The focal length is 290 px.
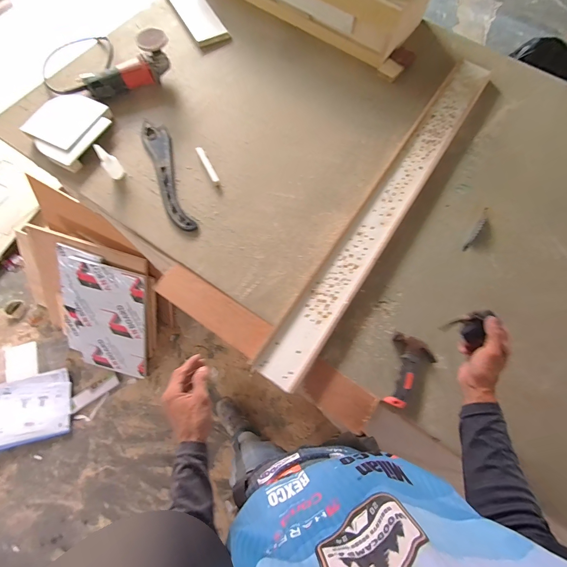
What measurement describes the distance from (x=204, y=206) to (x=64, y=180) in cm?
40.9

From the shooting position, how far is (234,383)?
52.30 inches

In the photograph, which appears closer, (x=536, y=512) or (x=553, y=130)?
(x=536, y=512)

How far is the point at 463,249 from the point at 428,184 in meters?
0.201

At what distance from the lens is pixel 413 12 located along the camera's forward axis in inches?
34.93

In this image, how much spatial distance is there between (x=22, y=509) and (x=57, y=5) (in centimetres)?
271.6

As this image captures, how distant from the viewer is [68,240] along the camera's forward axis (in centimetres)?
113.4

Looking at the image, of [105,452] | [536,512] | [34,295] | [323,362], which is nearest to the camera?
[536,512]

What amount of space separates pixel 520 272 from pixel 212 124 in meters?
0.956

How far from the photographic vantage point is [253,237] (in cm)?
73.1

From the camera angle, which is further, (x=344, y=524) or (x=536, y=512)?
(x=536, y=512)

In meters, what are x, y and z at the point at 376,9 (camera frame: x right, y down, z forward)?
(0.261, -0.771, 0.811)

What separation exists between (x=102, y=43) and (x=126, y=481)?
5.325 feet

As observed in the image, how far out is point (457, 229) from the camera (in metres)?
0.755

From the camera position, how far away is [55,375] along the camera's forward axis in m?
1.302

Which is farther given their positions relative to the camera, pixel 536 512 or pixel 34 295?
pixel 34 295

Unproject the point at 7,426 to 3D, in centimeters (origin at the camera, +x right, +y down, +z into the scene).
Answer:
(-118.3, 61.4, 123.4)

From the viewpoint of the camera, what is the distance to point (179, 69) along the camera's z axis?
35.15 inches

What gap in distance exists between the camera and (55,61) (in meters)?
0.868

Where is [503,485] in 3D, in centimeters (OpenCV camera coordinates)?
(31.2, 28.7, 40.9)

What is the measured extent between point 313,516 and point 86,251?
1177 mm

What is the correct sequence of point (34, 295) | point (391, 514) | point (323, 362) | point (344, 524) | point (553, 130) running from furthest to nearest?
point (34, 295) > point (553, 130) > point (323, 362) > point (344, 524) > point (391, 514)

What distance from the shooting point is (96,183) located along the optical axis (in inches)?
30.53
